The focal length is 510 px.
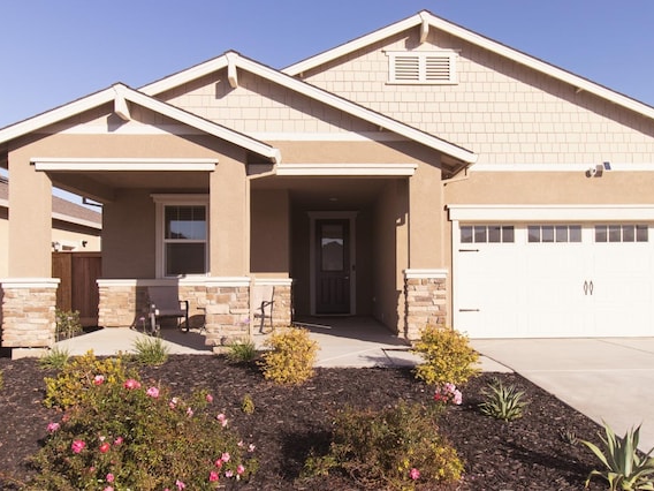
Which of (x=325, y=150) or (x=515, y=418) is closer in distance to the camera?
(x=515, y=418)

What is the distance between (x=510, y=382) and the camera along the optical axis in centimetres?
615

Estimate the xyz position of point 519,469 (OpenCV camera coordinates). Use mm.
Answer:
(1488, 1727, 3933)

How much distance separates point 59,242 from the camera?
15.5 m

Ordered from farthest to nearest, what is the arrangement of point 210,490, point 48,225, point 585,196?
point 585,196, point 48,225, point 210,490

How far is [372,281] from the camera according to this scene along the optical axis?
43.6 ft

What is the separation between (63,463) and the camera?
3966 millimetres

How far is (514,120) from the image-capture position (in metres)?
10.1

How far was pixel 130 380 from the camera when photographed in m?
4.18

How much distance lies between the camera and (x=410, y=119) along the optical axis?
1015 cm

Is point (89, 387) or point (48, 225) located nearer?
point (89, 387)

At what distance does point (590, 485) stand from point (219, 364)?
14.7 ft

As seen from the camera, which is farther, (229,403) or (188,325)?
(188,325)

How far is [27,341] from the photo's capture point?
288 inches

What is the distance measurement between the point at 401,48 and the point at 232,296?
6.39 m

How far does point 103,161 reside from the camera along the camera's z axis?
7644 mm

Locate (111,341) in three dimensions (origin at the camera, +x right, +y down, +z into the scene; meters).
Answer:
(-3.63, 1.62, 8.60)

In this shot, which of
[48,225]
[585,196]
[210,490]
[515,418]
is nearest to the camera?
[210,490]

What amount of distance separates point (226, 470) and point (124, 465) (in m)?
0.73

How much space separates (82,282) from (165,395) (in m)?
8.74

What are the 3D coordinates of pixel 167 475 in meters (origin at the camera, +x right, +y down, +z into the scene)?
(-1.15, 1.66, 3.69)

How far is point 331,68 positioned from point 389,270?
4298 millimetres

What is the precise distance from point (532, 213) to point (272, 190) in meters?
5.20
